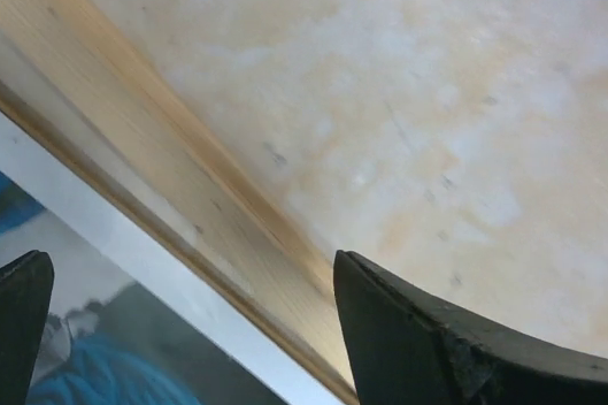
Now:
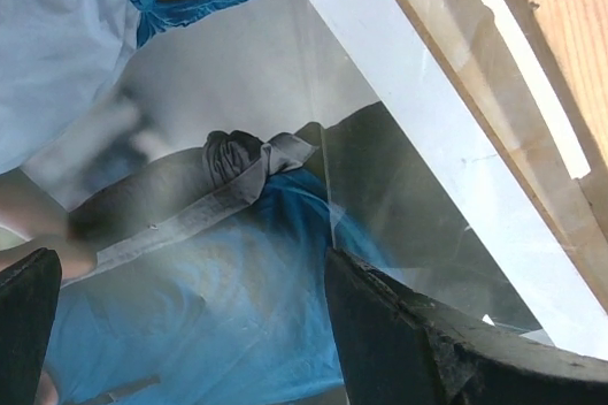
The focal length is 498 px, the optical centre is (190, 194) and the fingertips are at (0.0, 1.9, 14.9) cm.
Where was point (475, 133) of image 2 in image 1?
[209, 291]
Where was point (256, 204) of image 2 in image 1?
[69, 360]
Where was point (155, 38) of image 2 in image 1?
out of view
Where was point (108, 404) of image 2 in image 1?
out of view
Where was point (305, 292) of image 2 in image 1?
out of view
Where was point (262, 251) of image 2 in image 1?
[83, 390]
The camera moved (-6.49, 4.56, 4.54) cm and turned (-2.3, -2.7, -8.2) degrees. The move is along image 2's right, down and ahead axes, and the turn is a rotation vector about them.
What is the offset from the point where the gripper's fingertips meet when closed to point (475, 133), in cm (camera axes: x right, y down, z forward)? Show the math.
Match in image 1: (209, 291)
Lens distortion: small
Corrected for the turn = (209, 291) rotated by (2.3, 2.7, 8.2) degrees = (220, 274)
Disparity in x = 220 - 475 = -255 px
Pixels from centre = 220 - 190 = 30 px
Depth = (focal length * move right - pixels from centre * move ahead) / disparity = (498 * (-6.49) - 30 * 4.54) / (-255) = (-3232.02 - 136.2) / (-255) = -3368.22 / (-255) = 13.2 cm
Right of the camera = (x - centre x) * depth / focal length = (475 - 190) * 13.2 / 498 = 7.6 cm
Down from the camera = (y - centre y) * depth / focal length = (133 - 194) * 13.2 / 498 = -1.6 cm
Offset = (right, down, depth) - fingertips = (7.6, -1.6, 13.2) - (0.0, 1.9, 14.9) = (7.6, -3.5, -1.7) cm
Between the fingers? no
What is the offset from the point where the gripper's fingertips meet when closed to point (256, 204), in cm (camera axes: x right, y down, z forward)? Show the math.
Match in image 1: (69, 360)
Lens distortion: small
Corrected for the turn = (69, 360) rotated by (2.3, 2.7, 8.2) degrees = (74, 320)
Disparity in x = 74 - 256 = -182 px
Pixels from centre = 74 - 190 = -116 px
Depth = (focal length * move right - pixels from centre * move ahead) / disparity = (498 * (-6.49) - (-116) * 4.54) / (-182) = (-3232.02 - (-526.64)) / (-182) = -2705.38 / (-182) = 14.9 cm
Right of the camera = (x - centre x) * depth / focal length = (256 - 190) * 14.9 / 498 = 2.0 cm
Down from the camera = (y - centre y) * depth / focal length = (204 - 194) * 14.9 / 498 = 0.3 cm
Offset = (right, down, depth) - fingertips = (2.0, 0.3, 14.9) - (0.0, 1.9, 14.9) = (2.0, -1.6, 0.0) cm
Between the fingers? maybe
